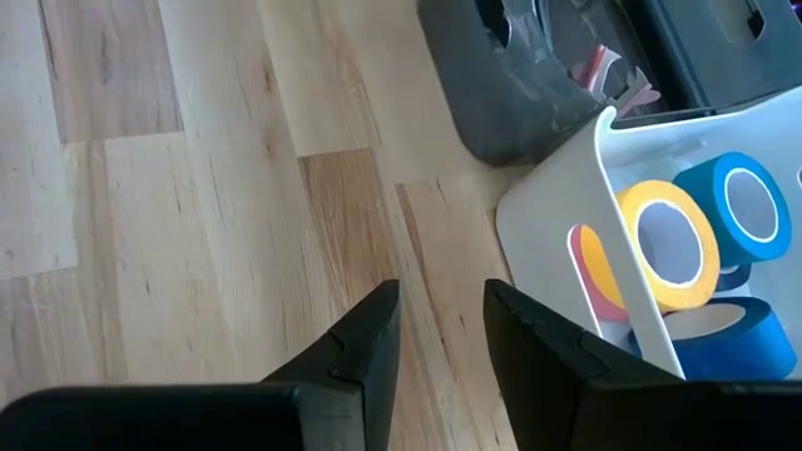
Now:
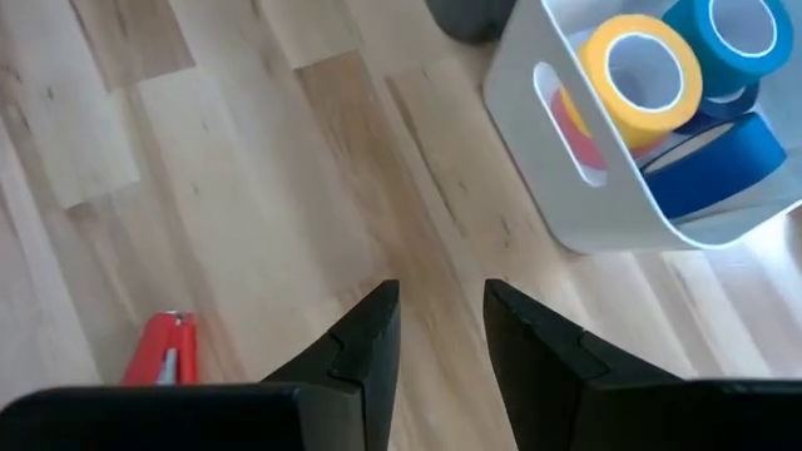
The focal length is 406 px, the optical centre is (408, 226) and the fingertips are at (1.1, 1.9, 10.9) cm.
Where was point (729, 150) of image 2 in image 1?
[746, 346]
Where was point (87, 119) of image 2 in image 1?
[23, 173]
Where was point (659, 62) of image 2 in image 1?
[682, 235]
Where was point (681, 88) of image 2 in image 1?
[700, 267]
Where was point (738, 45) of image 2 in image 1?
[746, 228]
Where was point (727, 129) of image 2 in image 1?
[739, 319]
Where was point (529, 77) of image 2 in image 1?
[564, 226]
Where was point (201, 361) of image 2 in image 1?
out of view
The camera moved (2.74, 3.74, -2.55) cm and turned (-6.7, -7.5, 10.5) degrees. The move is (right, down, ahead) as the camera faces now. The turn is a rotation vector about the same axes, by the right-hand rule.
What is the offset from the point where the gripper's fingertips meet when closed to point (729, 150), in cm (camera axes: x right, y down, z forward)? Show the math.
In image 1: (746, 346)
Lens distortion: small
Without the rotation = (746, 346) rotated by (6.7, 7.5, -10.5) degrees = (854, 233)
Disparity in x = 854 - 729 = 125 px
Pixels from centre = 854 - 408 = 446 px
Depth = (focal length · move right - pixels from centre · move ahead) / disparity = (406 · 2.74 - 446 · (-2.55)) / 125 = (1112.44 - (-1137.3)) / 125 = 2249.74 / 125 = 18.0 cm
Right of the camera ≈ 14.4 cm
Down from the camera ≈ -3.4 cm
Offset = (right, down, depth) - fingertips = (14.4, -3.4, 18.0) - (1.1, 1.9, 10.9) = (13.3, -5.3, 7.1) cm
Between the fingers? no
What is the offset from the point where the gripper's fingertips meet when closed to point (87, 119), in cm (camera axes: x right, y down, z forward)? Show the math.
In image 1: (23, 173)
Lens distortion: small
Without the rotation = (23, 173) rotated by (6.7, 7.5, -10.5) degrees = (103, 193)
Disparity in y = 193 - 119 = 74 px
Pixels from centre = 193 - 226 = -33 px
Depth = (focal length · move down - pixels from centre · move ahead) / disparity = (406 · 3.74 - (-33) · (-2.55)) / 74 = (1518.44 - 84.15) / 74 = 1434.29 / 74 = 19.4 cm
Right of the camera ≈ -15.6 cm
Down from the camera ≈ -5.2 cm
Offset = (right, down, depth) - fingertips = (-15.6, -5.2, 19.4) - (1.1, 1.9, 10.9) = (-16.7, -7.1, 8.5) cm
Between the fingers? no
